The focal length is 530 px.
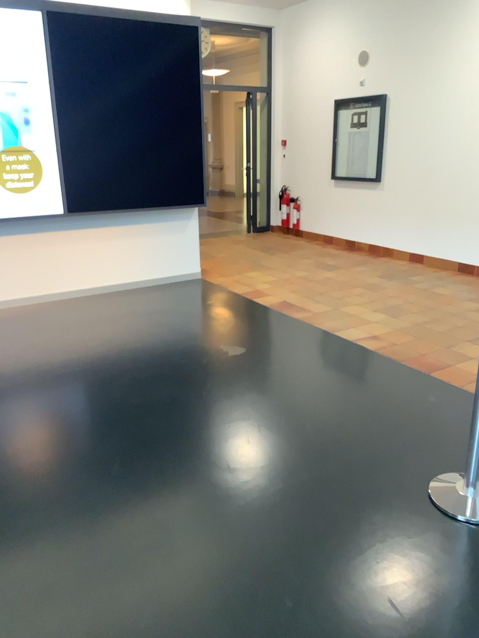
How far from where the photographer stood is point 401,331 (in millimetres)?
4453

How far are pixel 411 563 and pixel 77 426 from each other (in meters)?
1.88

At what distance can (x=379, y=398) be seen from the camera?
3.31m

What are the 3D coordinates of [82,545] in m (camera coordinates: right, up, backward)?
(-0.62, -0.93, -2.12)

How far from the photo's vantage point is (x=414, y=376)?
3.62 metres

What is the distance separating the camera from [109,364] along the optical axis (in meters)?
3.85

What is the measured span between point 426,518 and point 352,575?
49 cm

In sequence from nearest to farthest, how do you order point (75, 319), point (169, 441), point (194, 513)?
point (194, 513)
point (169, 441)
point (75, 319)

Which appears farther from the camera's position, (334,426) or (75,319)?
(75,319)

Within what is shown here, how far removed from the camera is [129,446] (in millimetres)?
2809

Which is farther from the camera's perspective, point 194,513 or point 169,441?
point 169,441

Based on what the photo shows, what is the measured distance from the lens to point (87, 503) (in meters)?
2.37

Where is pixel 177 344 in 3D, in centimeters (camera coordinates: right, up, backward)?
(-48, -25, -419)

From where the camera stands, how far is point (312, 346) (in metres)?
4.14

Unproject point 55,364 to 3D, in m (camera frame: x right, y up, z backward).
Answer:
(-1.33, -0.38, -3.88)

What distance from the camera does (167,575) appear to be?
6.46 feet

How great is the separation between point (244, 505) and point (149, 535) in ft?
1.40

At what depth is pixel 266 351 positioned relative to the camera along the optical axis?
4.05m

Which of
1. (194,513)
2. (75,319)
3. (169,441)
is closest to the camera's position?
(194,513)

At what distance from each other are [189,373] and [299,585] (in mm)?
1918

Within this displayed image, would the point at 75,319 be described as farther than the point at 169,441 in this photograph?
Yes

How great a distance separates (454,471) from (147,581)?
154cm

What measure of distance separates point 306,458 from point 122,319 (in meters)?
2.58
